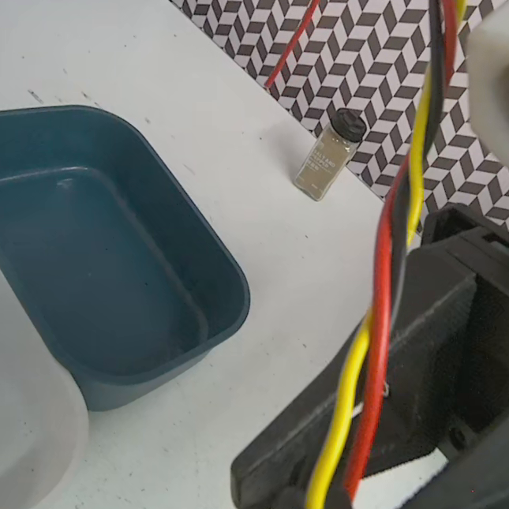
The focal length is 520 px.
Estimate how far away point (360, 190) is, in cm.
80.1
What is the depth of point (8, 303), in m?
0.368
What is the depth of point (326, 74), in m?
0.778
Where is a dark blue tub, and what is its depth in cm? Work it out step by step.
Position in the image: (124, 275)
Edges: (13, 111), (185, 369)
Span in the image = √((185 − 13)² + (369 − 111)²) = 310 px
Physical span ≈ 27.2 cm
Distance = focal length × physical span ÷ span in the image = 520 × 27.2 ÷ 310 = 45.6 cm
